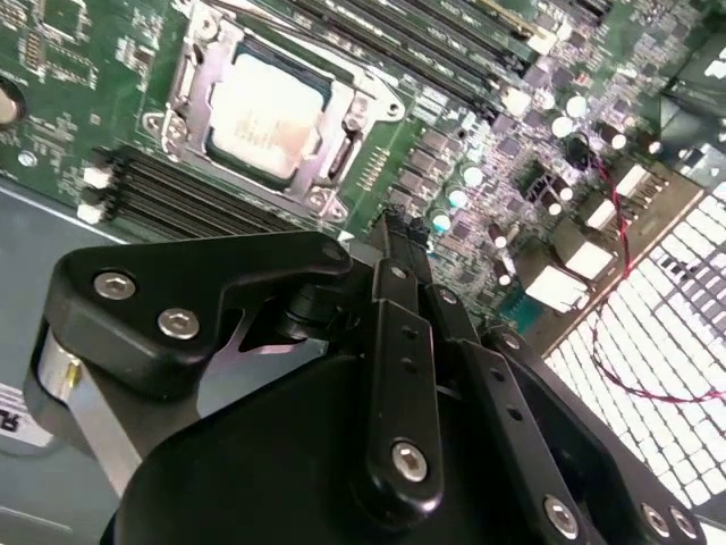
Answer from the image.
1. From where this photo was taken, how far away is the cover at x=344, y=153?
20.2 centimetres
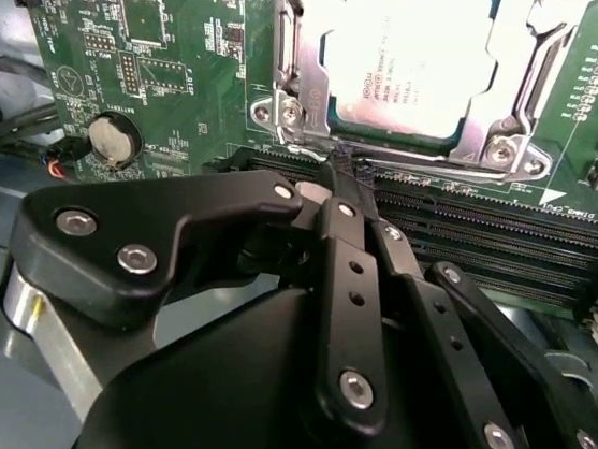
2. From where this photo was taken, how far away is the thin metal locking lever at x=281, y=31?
12.9 centimetres
